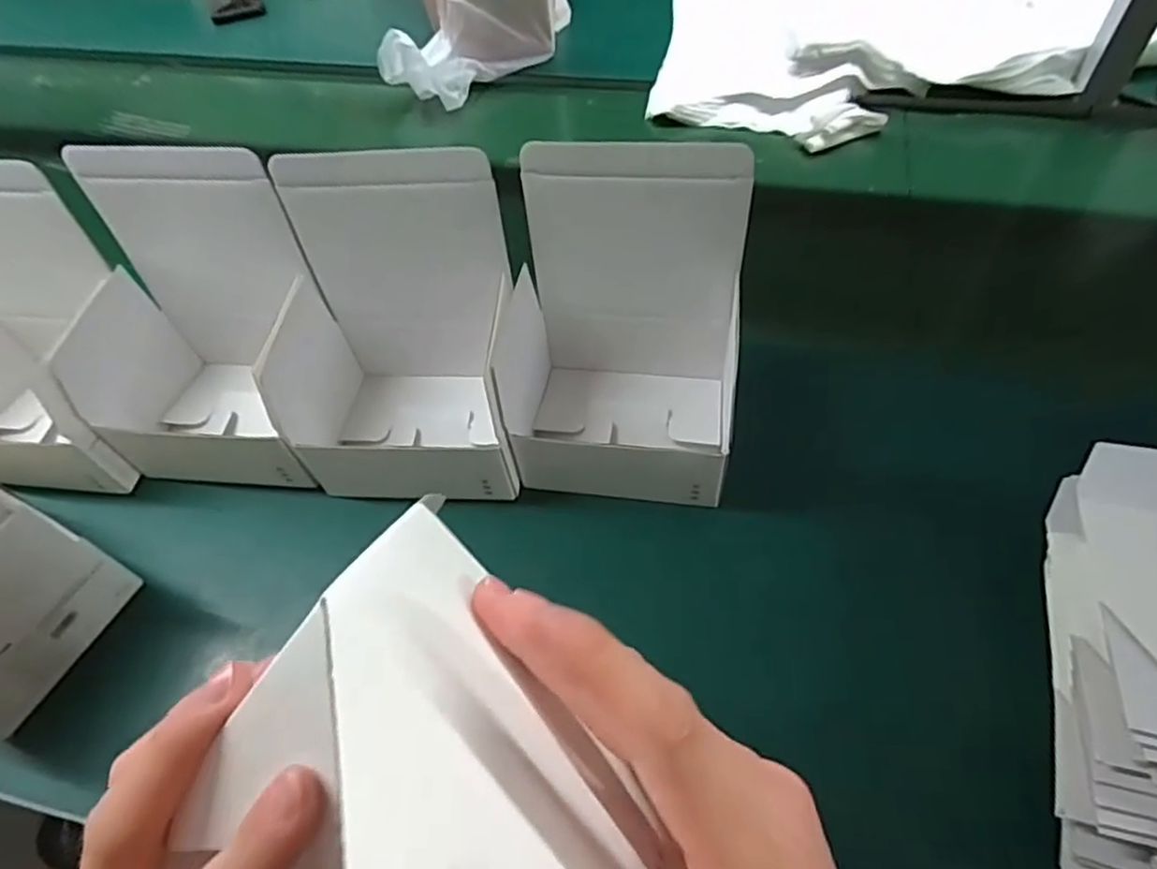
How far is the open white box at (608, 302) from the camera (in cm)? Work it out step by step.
Opposite edges: (622, 143), (622, 498)
Actual span ≈ 23.1 cm
Span in the image = 498 - 143 = 355 px
Focal length ≈ 690 px
Depth = focal length × actual span / span in the image = 690 × 23.1 / 355 = 44.9 cm
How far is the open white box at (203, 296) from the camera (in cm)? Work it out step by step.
Opposite edges: (182, 147), (182, 480)
Actual span ≈ 24.2 cm
Span in the image = 480 - 147 = 333 px
Depth = focal length × actual span / span in the image = 690 × 24.2 / 333 = 50.1 cm
